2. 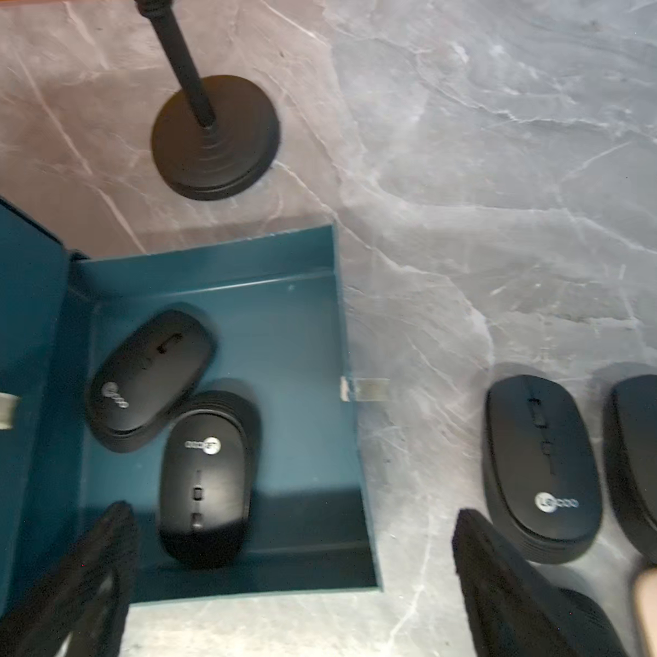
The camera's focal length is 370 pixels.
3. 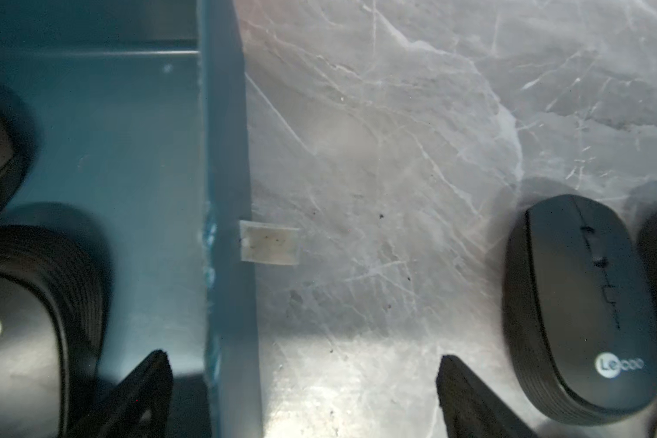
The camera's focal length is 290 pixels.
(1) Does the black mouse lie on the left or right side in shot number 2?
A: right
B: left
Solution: A
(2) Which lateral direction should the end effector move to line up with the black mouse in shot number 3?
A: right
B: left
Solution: A
